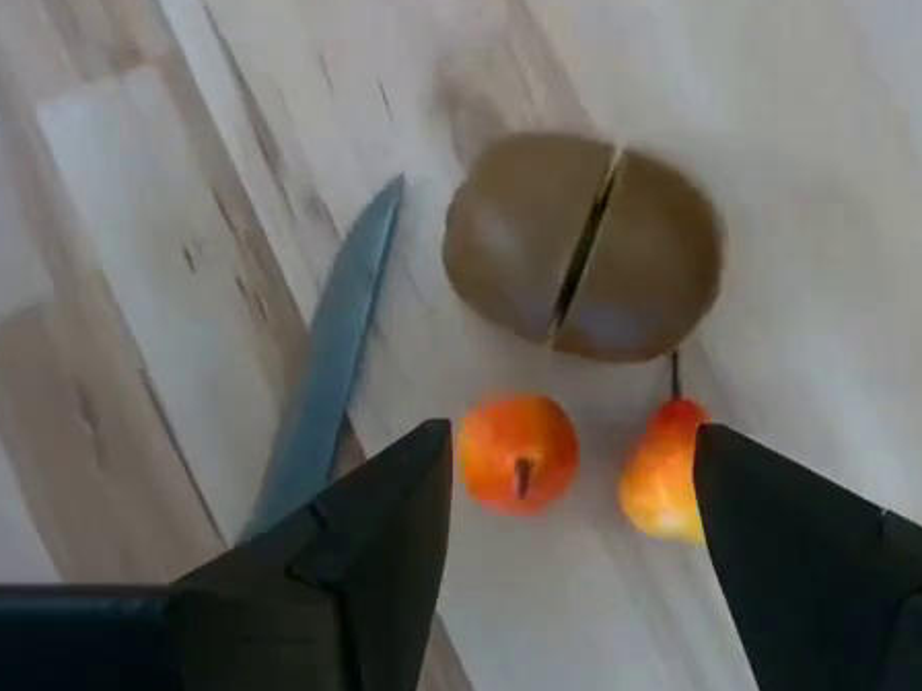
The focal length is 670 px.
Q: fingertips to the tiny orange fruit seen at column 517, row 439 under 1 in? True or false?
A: false
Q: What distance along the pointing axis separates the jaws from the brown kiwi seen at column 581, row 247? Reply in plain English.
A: The axial distance from the jaws to the brown kiwi seen at column 581, row 247 is 1.8 in.
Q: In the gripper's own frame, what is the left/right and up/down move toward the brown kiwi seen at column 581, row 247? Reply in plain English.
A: Aligning the claw with the brown kiwi seen at column 581, row 247 in the gripper's own frame takes 0.1 in right and 1.1 in up.
